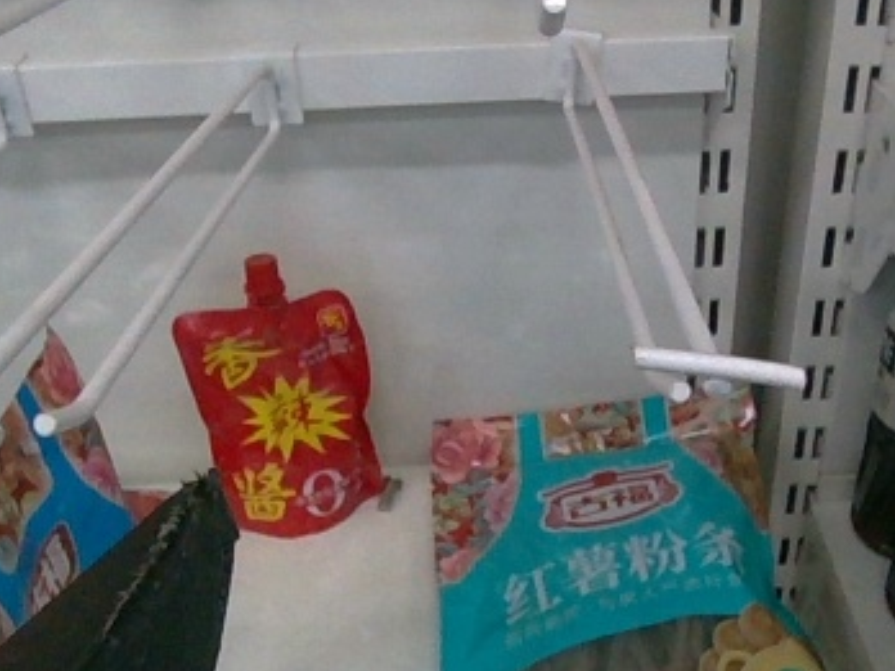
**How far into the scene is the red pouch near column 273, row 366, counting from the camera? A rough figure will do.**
55 cm.

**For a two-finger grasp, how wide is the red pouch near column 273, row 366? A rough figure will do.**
9 cm.

